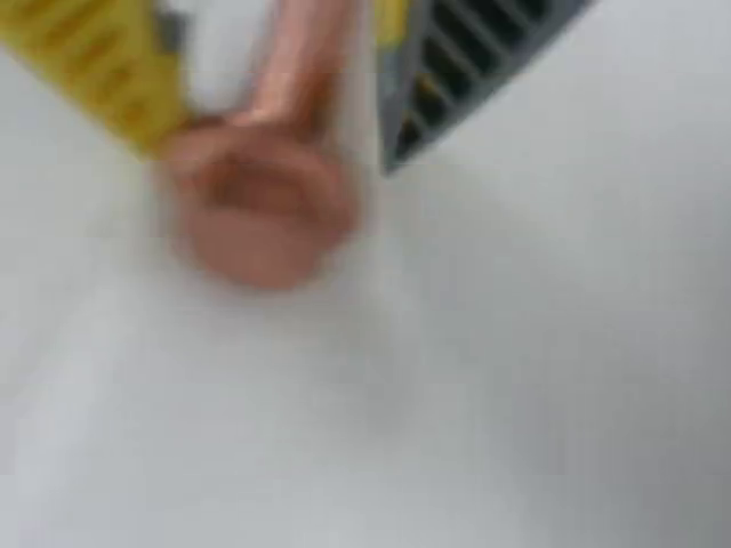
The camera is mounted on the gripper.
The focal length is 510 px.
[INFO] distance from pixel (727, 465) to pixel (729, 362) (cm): 2.9
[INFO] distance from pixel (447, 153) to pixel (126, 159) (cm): 8.0
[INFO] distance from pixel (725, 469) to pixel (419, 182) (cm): 10.2
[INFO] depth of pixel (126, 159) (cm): 13.1
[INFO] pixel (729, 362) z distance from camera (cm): 11.5
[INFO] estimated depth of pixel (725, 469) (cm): 12.5
